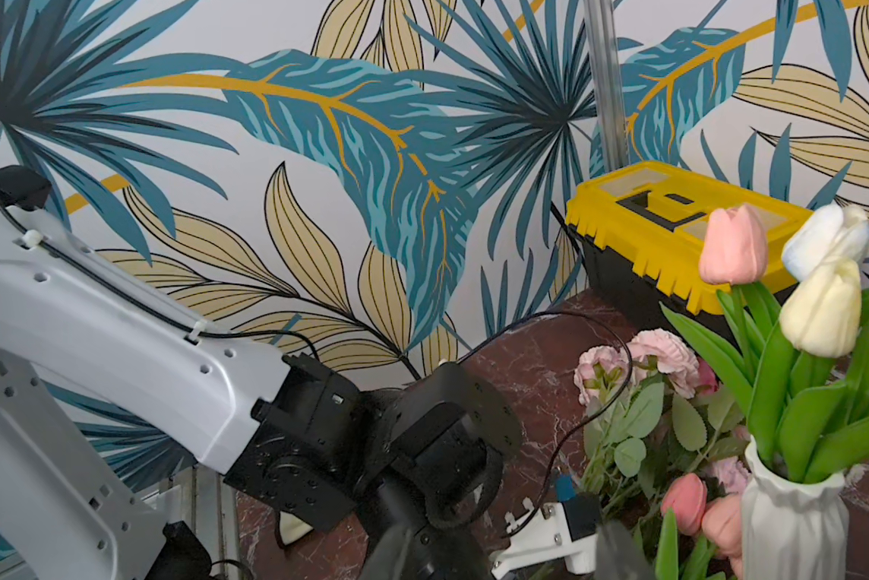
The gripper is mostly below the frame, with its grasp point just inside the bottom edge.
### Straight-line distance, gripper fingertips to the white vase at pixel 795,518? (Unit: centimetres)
28.8

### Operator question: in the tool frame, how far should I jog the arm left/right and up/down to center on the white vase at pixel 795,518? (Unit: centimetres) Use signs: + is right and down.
[17.3, 17.8]

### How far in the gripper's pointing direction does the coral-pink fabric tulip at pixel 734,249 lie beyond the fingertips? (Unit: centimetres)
18.6

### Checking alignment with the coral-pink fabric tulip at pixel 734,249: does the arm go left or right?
right

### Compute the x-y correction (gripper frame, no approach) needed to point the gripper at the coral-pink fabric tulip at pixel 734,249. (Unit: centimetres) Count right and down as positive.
[12.3, 3.2]

